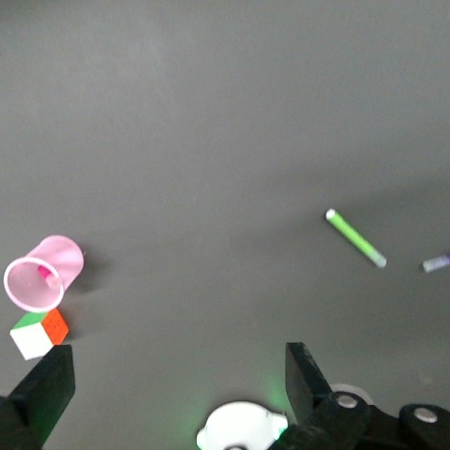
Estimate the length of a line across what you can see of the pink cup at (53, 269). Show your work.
Physical size ~ 12.8 cm
Edge pixels: (12, 299), (81, 250)
Size in the image = sqrt((81 - 12)**2 + (299 - 250)**2) = 85 px
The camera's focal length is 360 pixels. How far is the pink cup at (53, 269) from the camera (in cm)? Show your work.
Depth = focal length * physical size / size in the image = 360 * 12.8 / 85 = 54.2 cm
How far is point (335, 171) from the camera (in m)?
0.55
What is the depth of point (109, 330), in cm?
67.4
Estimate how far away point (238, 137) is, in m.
0.54
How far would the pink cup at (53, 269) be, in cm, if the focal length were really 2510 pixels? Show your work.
Depth = focal length * physical size / size in the image = 2510 * 12.8 / 85 = 378.0 cm
